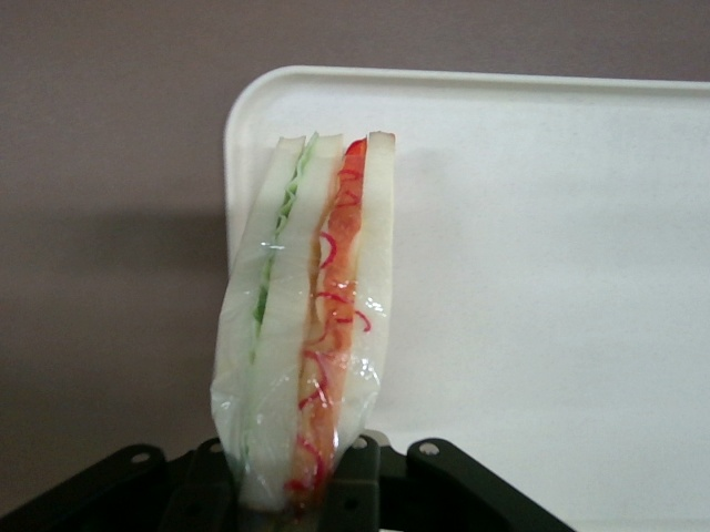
| less depth (the sandwich at column 312, row 320 vs the spot at pixel column 395, row 275) | The sandwich at column 312, row 320. |
| the spot at pixel column 163, row 30 camera range | 7.7 inches. |
| depth reading for the spot at pixel column 129, row 247 | 8.5 inches. |
| Euclidean distance the spot at pixel column 602, row 300 to the spot at pixel column 395, row 275 | 4.4 inches. |
